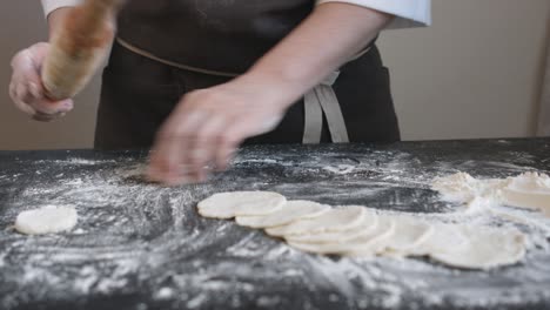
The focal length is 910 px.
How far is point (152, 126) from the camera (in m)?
1.086
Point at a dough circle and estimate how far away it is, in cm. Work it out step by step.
Pixel: (323, 222)
Edges: (268, 234), (366, 211)
Size in pixels = √((366 − 268)² + (234 − 211)²) = 101 px
True size ≈ 8.4 cm
Depth = focal length × true size / size in pixels = 910 × 8.4 / 101 = 75.7 cm
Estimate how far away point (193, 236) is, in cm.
76.2
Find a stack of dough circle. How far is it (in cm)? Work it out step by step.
Pixel: (367, 231)
Edges: (198, 206), (524, 253)
Size in pixels = √((524 − 198)² + (253 − 206)²) = 329 px
True size ≈ 27.2 cm
Depth = focal length × true size / size in pixels = 910 × 27.2 / 329 = 75.2 cm
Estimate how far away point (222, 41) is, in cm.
100.6
